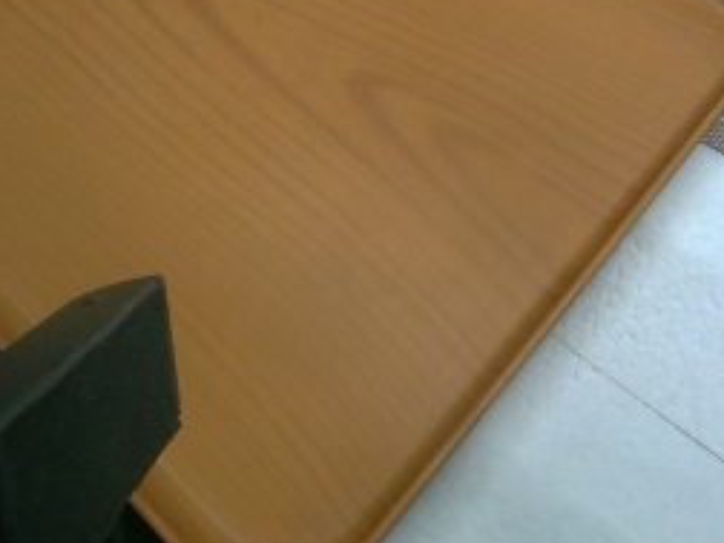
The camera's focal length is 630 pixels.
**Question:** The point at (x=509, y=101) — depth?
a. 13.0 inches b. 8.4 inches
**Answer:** b

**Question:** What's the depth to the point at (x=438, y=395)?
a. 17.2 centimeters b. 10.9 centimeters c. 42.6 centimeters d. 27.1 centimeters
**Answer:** a

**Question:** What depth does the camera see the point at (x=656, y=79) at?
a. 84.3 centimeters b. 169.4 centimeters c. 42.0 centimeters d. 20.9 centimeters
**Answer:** d

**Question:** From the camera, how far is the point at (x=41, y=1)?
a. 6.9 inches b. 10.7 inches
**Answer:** b

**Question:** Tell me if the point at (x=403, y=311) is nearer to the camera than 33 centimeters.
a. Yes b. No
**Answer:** a

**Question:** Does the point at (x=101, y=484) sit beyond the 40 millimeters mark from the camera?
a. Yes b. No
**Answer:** a

